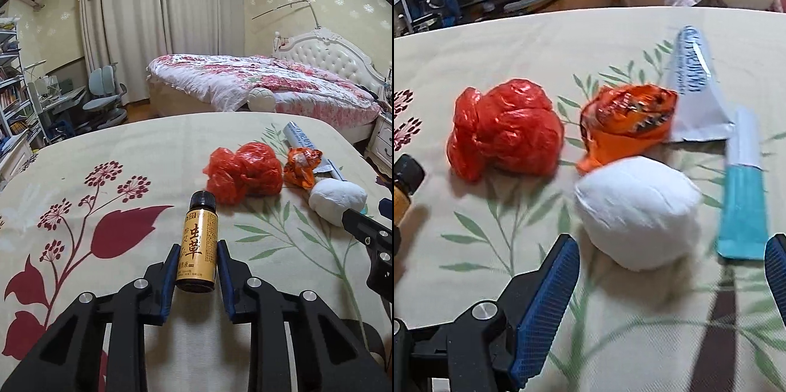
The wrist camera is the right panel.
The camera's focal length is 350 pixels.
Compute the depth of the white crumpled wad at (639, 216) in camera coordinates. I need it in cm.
Maybe 12.8 centimeters.
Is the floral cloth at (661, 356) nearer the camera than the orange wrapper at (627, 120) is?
Yes
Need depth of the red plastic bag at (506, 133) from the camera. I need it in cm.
Approximately 17.5 centimeters.
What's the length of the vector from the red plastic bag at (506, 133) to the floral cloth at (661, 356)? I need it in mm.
About 126 millimeters, straight-line.
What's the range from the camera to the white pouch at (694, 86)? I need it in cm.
It's about 19.9 centimeters away.
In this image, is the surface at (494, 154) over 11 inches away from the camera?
No
